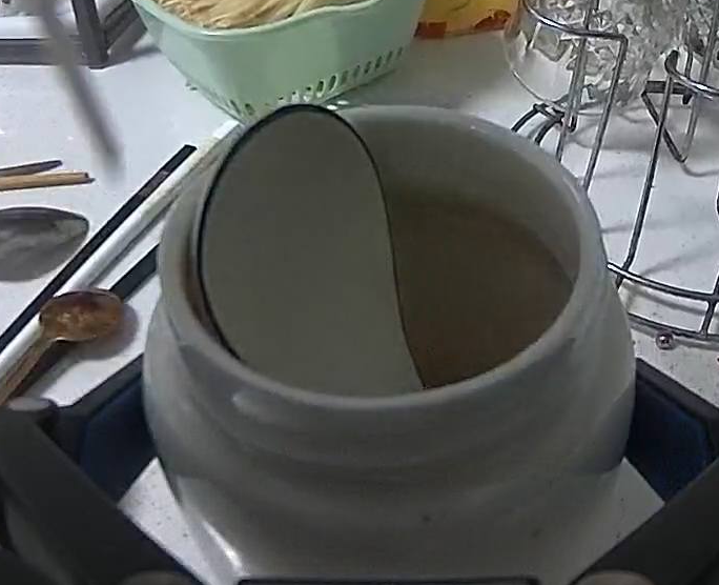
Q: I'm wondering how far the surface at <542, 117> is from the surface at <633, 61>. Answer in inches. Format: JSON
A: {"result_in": 2.3}
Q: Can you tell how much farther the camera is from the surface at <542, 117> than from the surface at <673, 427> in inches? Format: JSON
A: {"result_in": 9.3}
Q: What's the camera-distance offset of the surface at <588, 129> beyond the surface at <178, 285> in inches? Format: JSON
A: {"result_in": 9.0}
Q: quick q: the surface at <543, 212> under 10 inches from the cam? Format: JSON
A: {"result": true}
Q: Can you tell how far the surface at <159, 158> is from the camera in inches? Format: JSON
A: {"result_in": 13.4}
